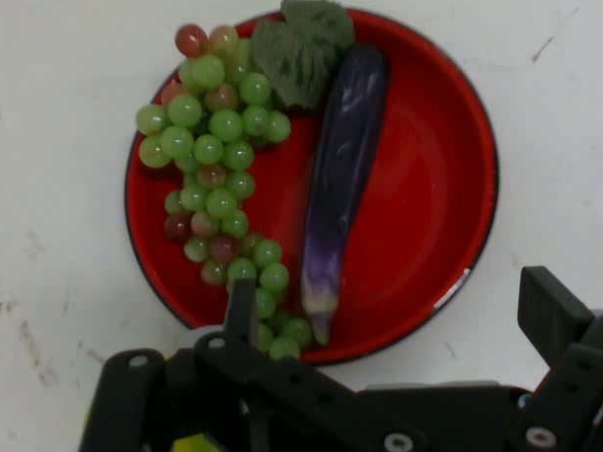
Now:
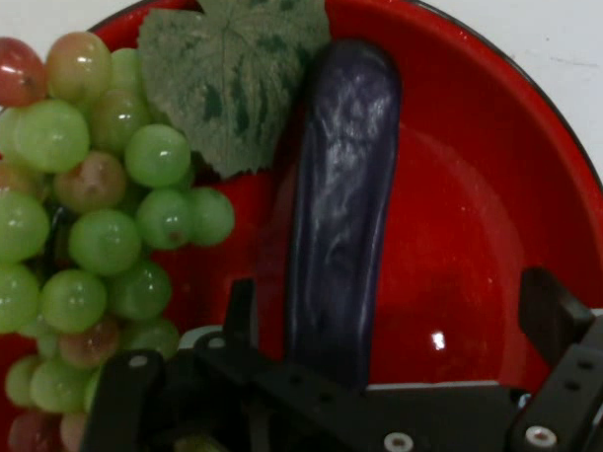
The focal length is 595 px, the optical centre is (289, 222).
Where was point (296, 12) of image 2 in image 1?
[336, 26]
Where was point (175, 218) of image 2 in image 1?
[259, 118]
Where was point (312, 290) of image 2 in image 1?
[325, 166]
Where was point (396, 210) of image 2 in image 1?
[383, 142]
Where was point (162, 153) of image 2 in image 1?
[257, 85]
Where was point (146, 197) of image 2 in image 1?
[246, 108]
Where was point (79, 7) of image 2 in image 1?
[220, 20]
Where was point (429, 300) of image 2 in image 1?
[395, 191]
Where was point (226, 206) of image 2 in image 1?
[286, 121]
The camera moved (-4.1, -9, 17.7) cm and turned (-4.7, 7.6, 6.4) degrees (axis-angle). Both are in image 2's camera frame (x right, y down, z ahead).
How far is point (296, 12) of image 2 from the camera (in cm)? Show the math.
Match in image 1: (336, 26)
Lens distortion: small
Without the rotation = (336, 26) rotated by (4.7, -7.6, -6.4) degrees = (232, -30)
Shift in x = 232 − 296 = -64 px
Pixels from centre = 232 − 289 = -57 px
Depth = (focal length × move right − pixels from centre × move ahead) ÷ shift = (595 × (-4.1) − (-57) × 17.7) ÷ (-64) = (-2439.5 − (-1008.9)) ÷ (-64) = -1430.6 ÷ (-64) = 22.4 cm
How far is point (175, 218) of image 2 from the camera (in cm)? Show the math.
Match in image 1: (259, 118)
Lens distortion: small
Without the rotation = (259, 118) rotated by (4.7, -7.6, -6.4) degrees = (163, 73)
Shift in y = 73 − 218 = -145 px
Pixels from centre = 73 − 222 = -149 px
Depth = (focal length × move down − pixels from centre × move ahead) ÷ shift = (595 × (-9) − (-149) × 17.7) ÷ (-145) = (-5355 − (-2637.3)) ÷ (-145) = -2717.7 ÷ (-145) = 18.7 cm
